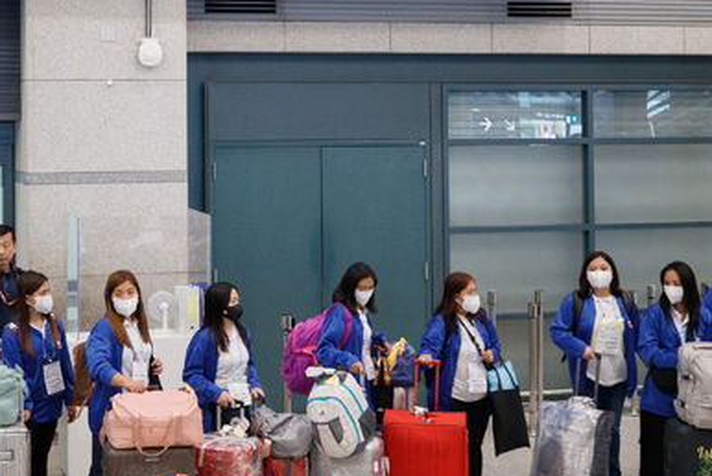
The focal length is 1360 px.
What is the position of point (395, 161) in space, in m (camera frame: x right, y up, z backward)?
(0.31, 0.61, -10.79)

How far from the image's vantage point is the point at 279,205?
413 inches

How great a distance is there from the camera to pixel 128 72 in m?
9.75

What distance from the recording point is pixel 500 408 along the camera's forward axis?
7579mm

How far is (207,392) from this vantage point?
688 centimetres

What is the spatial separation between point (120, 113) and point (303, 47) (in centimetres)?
156

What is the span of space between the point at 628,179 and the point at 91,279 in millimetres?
4745

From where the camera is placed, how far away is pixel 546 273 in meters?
11.3

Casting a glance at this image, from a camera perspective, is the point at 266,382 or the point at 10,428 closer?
the point at 10,428

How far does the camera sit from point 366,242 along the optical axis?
421 inches

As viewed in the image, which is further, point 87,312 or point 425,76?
point 425,76

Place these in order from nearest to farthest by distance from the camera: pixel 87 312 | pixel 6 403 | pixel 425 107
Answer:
pixel 6 403 → pixel 87 312 → pixel 425 107

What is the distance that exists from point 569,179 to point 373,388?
4.11 m

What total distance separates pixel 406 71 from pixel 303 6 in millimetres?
1030

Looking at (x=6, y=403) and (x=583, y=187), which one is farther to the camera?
(x=583, y=187)

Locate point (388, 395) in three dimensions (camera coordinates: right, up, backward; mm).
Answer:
(183, -906, -7841)

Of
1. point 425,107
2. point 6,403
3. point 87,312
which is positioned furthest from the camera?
point 425,107

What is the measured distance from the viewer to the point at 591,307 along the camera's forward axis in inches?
320

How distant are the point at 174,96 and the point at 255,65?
869mm

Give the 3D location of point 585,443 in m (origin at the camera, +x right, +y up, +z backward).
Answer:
(1.26, -1.13, -7.60)

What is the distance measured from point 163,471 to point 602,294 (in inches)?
123

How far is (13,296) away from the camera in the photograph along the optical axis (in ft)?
26.5

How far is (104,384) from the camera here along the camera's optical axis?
675 centimetres
